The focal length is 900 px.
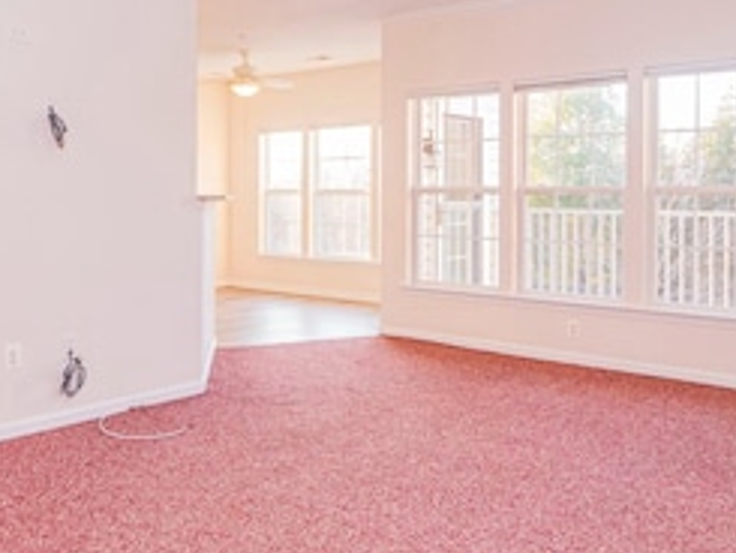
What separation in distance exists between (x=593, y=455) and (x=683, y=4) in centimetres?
309

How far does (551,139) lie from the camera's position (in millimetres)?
6712

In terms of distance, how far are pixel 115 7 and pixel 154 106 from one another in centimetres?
58

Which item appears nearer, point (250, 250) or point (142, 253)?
point (142, 253)

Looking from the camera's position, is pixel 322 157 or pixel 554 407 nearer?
pixel 554 407

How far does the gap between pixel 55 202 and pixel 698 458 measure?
10.7 feet

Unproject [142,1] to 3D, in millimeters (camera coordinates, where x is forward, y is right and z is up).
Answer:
(4691, -1239, 1508)

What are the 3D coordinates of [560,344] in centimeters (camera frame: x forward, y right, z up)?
(662, 132, -44)

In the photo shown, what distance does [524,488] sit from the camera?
386 cm

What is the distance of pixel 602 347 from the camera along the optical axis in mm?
6413

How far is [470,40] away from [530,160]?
1.02 m

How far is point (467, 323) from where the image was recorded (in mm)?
7107

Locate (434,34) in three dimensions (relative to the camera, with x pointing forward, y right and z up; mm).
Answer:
(7046, 497, 1929)

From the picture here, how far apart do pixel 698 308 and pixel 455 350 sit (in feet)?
5.80

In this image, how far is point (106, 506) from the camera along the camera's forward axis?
3.45 m

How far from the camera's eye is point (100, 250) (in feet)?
15.2

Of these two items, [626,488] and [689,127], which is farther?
[689,127]

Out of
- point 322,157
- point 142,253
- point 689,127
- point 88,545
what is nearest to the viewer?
point 88,545

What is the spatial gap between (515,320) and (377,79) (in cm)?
377

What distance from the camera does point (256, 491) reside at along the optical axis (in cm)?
370

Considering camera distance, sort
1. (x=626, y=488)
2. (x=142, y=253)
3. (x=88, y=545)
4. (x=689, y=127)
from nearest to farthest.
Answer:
1. (x=88, y=545)
2. (x=626, y=488)
3. (x=142, y=253)
4. (x=689, y=127)

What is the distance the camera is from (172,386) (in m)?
5.11

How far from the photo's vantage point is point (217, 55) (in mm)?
8786
